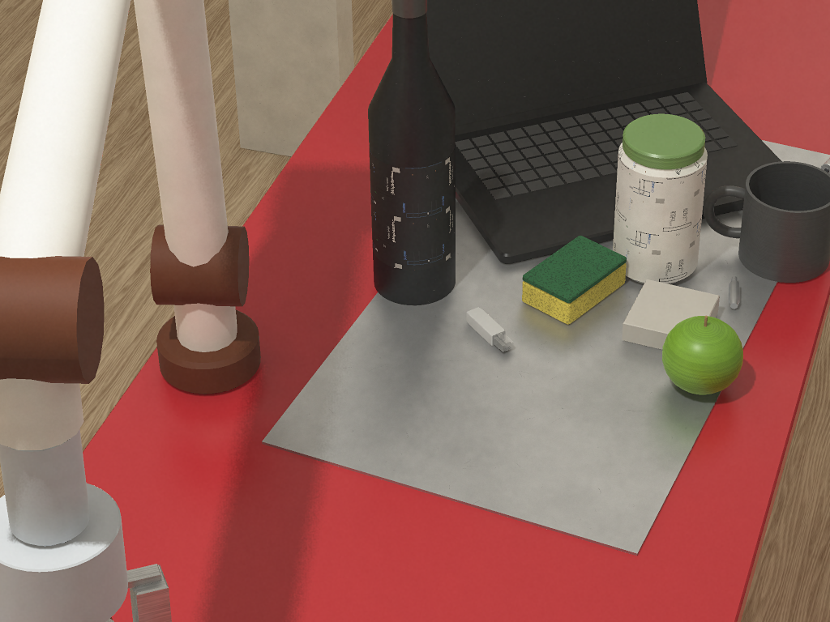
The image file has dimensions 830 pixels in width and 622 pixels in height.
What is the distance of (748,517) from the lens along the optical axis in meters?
1.562

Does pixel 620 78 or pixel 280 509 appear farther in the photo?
pixel 620 78

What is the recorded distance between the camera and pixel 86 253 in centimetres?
338.4

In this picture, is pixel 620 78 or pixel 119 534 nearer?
pixel 119 534

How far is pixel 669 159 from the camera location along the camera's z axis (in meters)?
1.717

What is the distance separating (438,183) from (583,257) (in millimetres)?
166

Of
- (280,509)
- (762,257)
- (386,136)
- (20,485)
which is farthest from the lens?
(762,257)

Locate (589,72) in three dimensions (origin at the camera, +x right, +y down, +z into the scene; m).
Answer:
(0.181, -0.247, 2.024)

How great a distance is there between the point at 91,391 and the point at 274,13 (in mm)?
784

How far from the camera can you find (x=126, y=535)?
155.5 cm

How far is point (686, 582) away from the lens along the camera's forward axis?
1505 millimetres

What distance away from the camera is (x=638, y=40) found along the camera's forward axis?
203.4 cm

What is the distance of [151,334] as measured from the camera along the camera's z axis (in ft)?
10.495

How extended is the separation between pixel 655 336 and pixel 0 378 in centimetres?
80.6

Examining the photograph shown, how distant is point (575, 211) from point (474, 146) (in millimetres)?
149

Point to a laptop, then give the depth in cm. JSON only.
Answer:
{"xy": [571, 110], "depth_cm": 202.7}

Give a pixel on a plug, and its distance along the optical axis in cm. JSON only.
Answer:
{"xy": [733, 292], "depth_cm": 177.7}

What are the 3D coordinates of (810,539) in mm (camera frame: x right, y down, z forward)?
(567, 328, 2798)

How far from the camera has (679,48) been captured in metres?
2.051
